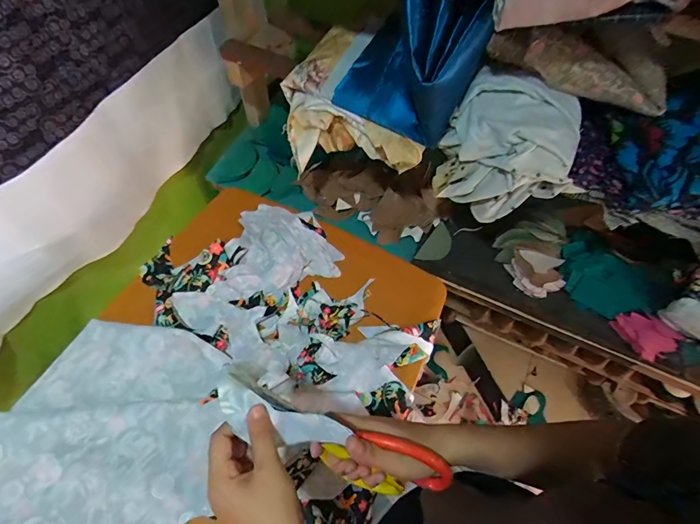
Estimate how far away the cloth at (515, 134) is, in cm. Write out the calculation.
Endpoints: (487, 65), (487, 222)
Physical size ≈ 24.4 cm
Apparent size = 222 - 65 = 157 px
Focal length ≈ 380 px
Depth = focal length × physical size / apparent size = 380 × 24.4 / 157 = 59.1 cm
